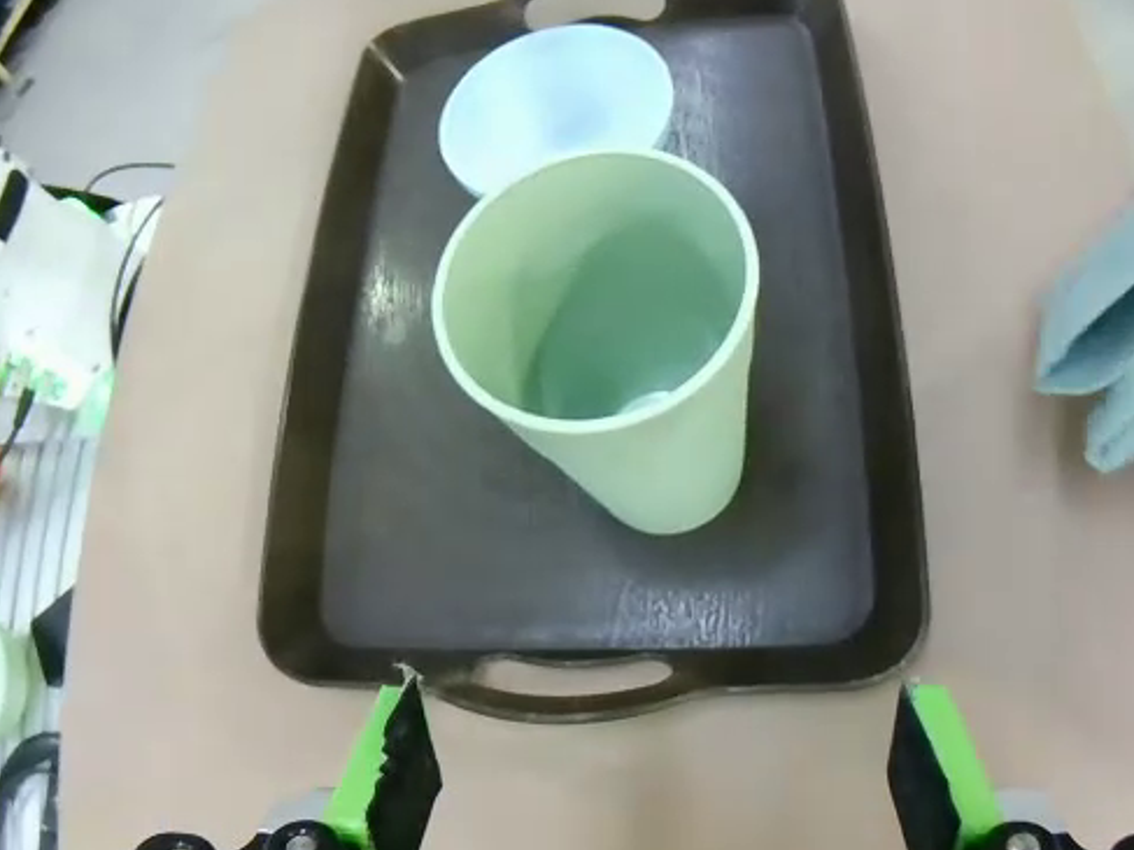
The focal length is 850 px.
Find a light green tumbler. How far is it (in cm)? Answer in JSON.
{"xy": [597, 285], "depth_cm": 28.5}
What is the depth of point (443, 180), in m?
0.43
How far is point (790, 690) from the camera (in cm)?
32.1
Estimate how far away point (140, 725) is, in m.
0.37
